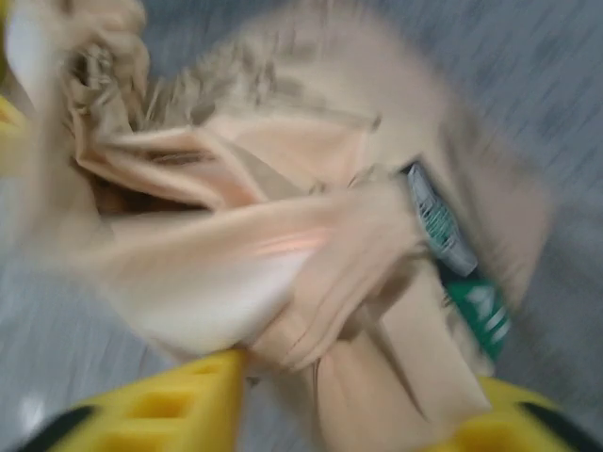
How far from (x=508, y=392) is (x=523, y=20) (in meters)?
0.539

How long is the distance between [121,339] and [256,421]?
139 mm

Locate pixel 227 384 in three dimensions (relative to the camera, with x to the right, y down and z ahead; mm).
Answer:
(-16, 33, 77)

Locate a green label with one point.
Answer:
[466,282]

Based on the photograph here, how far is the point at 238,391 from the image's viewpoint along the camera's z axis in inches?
3.46

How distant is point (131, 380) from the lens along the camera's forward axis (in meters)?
0.300

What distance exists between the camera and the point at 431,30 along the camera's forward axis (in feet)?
1.877

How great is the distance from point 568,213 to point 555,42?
20.6 centimetres

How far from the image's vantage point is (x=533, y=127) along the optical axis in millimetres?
503

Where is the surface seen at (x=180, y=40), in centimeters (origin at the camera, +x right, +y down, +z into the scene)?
(-19.5, -29.8, 58.3)

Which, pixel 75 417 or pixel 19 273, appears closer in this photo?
pixel 75 417

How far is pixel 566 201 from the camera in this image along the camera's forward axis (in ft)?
1.423

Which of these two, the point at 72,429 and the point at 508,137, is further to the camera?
the point at 508,137

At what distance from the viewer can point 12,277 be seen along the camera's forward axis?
344mm

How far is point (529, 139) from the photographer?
19.43 inches

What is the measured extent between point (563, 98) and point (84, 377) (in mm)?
602

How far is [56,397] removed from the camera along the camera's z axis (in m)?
0.290

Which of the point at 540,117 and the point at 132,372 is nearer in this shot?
the point at 132,372
